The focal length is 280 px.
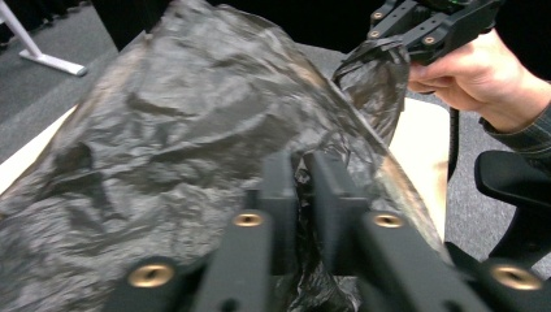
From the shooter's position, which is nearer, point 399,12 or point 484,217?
point 399,12

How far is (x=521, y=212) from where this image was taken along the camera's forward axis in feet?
1.408

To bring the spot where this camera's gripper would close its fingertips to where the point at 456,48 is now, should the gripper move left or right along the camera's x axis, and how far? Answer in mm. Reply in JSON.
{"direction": "right", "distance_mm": 128}

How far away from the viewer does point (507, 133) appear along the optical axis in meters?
0.292

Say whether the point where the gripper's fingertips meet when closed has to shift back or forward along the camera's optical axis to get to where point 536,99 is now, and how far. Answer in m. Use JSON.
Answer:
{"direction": "forward", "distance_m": 0.144}

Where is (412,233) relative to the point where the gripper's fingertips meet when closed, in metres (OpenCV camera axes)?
(0.021, 0.010, -0.051)

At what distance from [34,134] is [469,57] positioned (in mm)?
1745

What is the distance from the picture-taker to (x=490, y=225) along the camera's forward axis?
3.306 feet

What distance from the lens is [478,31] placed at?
207 millimetres

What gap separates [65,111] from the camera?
145.3 centimetres

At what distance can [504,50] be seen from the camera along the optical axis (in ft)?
0.779

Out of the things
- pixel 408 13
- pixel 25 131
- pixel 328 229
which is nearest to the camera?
pixel 328 229

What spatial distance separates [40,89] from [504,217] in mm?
2300

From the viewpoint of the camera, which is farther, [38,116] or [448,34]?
[38,116]

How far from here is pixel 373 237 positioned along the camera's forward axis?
62mm

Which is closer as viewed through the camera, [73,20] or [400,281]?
[400,281]

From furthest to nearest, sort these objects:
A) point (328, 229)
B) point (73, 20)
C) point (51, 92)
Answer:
point (73, 20) → point (51, 92) → point (328, 229)

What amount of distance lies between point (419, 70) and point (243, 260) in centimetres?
23.1

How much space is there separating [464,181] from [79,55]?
2219mm

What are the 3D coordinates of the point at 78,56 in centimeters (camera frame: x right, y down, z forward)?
(-123.4, -62.5, 175.2)

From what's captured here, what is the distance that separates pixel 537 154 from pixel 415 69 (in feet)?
0.590

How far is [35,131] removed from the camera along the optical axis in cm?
136.5

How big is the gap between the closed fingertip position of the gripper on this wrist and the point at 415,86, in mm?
212

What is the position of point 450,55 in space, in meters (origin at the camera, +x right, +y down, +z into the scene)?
(0.139, -0.081, 0.223)

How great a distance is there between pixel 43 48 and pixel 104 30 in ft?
1.262

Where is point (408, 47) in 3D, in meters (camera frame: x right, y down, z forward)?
(0.099, -0.081, 0.208)

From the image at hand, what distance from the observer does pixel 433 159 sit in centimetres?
40.8
